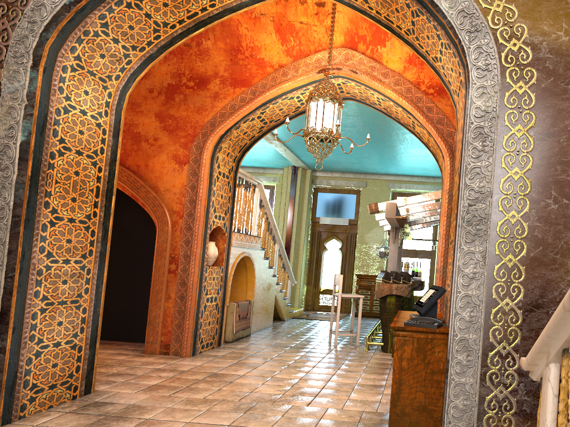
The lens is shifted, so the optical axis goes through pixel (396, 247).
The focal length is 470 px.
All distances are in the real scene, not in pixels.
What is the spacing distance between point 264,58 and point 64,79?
330cm

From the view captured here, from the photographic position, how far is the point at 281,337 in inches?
372

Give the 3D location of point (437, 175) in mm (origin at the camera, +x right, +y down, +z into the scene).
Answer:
(1122, -2206, 14501)

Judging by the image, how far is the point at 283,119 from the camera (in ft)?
26.6

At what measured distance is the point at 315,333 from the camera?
1018 centimetres

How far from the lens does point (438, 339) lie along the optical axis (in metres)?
3.80

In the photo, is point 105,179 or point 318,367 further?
point 318,367

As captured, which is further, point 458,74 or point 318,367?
point 318,367

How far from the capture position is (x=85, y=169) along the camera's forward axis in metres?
4.60

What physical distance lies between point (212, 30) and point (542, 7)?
17.0ft

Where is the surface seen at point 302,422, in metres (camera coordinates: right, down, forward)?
(-0.88, 1.64, 4.43)

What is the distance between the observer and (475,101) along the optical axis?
369cm

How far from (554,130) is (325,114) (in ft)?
10.5

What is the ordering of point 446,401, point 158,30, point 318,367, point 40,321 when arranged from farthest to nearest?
point 318,367, point 158,30, point 40,321, point 446,401

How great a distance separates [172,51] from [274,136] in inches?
155

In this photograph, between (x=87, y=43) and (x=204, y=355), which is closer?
(x=87, y=43)

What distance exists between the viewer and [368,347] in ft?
28.2

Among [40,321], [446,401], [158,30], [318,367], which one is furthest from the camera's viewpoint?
[318,367]

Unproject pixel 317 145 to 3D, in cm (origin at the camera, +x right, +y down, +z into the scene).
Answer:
(-107, -129, 602)

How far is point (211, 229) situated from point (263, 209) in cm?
265

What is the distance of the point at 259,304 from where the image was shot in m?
9.96

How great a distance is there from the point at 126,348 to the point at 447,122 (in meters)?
5.97

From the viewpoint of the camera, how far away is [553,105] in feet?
12.4
